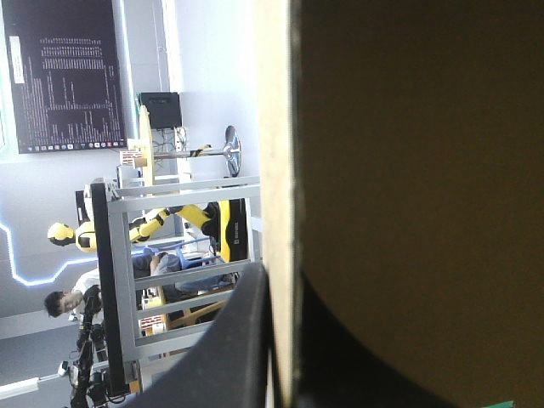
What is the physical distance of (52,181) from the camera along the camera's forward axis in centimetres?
516.1

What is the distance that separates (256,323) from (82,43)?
5791 millimetres

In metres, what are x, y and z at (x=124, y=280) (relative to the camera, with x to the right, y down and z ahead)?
(-0.544, 0.370, 1.597)

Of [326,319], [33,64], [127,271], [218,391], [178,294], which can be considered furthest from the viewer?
[33,64]

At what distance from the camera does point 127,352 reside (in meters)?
1.677

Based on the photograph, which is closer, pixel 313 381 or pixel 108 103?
pixel 313 381

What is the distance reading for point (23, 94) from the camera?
16.304 feet

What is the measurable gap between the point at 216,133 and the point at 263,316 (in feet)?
13.020

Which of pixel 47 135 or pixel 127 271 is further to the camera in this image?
pixel 47 135

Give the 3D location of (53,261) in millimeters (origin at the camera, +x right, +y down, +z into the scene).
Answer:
(-2657, 967, 5236)

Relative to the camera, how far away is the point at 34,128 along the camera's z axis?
16.582ft

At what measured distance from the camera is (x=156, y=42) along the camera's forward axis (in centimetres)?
544.8

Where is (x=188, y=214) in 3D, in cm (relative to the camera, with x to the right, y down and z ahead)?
(-68.8, 27.0, 359.5)

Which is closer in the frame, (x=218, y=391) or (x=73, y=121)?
(x=218, y=391)

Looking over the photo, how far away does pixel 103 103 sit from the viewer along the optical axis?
17.424 ft

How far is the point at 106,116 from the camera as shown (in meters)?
5.346

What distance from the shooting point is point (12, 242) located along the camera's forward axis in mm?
5043

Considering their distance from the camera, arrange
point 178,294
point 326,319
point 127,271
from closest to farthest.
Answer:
point 326,319, point 127,271, point 178,294

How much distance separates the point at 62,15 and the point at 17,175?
1.965 metres

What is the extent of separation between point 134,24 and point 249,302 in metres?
5.859

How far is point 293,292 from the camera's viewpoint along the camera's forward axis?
0.287ft

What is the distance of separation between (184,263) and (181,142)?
73.70 inches

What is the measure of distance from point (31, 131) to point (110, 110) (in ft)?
3.062
